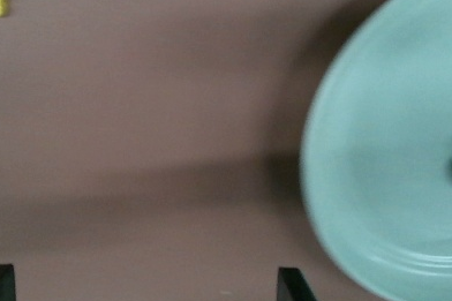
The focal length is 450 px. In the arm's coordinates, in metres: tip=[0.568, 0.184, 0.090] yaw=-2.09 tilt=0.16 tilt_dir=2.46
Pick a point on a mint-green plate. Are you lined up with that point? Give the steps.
Mint-green plate: pixel (446, 61)
Going straight down, the gripper lands at: (163, 174)
Offset right in the picture ≈ 0.147 m
Offset up in the picture ≈ 0.065 m
Picture right, in the arm's axes = (cos(yaw), sin(yaw)) = (cos(-2.09), sin(-2.09)) = (-0.496, -0.868)
Picture up, in the arm's axes = (-sin(yaw), cos(yaw)) = (0.868, -0.496)
Move = offset right × picture right + offset up × picture up = 0.147 × (-0.496, -0.868) + 0.065 × (0.868, -0.496) = (-0.016, -0.160) m
Target = tip + move = (0.568, 0.184) + (-0.016, -0.160) = (0.552, 0.024) m
Length of the move = √((-0.016)² + (-0.160)²) = 0.161 m
Lined up (within 0.02 m)? 0.161 ≥ 0.02, so no
